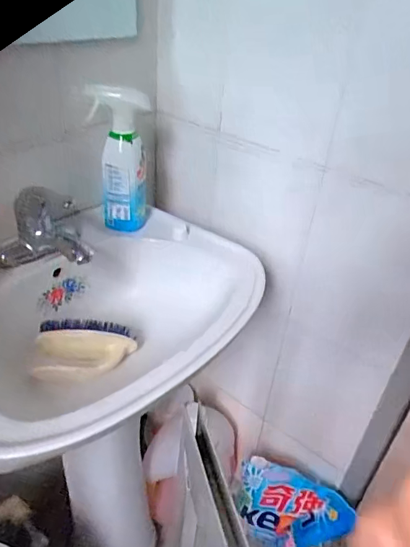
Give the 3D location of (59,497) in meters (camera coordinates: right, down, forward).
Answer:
(-0.330, 0.507, 0.993)

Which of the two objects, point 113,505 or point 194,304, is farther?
point 113,505

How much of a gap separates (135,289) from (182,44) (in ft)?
1.307

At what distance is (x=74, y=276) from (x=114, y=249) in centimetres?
7.9

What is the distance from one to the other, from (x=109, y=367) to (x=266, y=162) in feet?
1.365

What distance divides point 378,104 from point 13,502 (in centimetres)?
96.8

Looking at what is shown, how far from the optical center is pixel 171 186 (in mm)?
894

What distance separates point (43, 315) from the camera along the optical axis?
0.683m

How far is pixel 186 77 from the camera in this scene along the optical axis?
72.7 centimetres

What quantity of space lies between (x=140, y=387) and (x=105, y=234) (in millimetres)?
329

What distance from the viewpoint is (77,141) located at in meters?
0.709

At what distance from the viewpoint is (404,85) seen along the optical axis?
61.4cm

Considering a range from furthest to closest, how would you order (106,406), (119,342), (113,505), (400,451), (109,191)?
1. (400,451)
2. (113,505)
3. (109,191)
4. (119,342)
5. (106,406)

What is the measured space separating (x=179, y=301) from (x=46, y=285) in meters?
0.217

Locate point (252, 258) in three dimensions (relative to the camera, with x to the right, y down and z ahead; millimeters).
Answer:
(76, -23, 690)

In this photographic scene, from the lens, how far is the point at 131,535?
1036 millimetres

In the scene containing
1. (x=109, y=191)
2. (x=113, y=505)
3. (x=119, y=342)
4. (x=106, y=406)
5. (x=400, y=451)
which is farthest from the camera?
(x=400, y=451)

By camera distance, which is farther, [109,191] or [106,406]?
[109,191]

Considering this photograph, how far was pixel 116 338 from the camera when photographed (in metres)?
0.649

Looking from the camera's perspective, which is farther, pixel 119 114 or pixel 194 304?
pixel 194 304

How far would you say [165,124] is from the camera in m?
0.837

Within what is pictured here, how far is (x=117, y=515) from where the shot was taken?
1038 millimetres

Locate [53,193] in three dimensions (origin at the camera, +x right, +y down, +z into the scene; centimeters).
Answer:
(-25.8, -13.6, 74.5)
